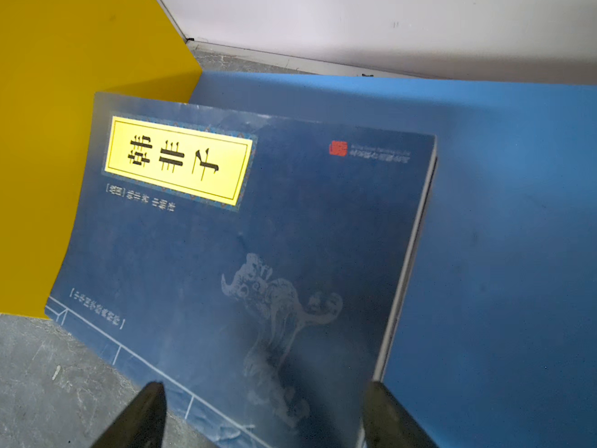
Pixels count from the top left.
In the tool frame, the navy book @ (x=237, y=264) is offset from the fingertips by 0.01 m left, 0.02 m up and 0.04 m forward.
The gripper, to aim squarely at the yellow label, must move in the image up.
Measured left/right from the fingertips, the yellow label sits 0.03 m left.
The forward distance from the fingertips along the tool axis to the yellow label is 0.07 m.
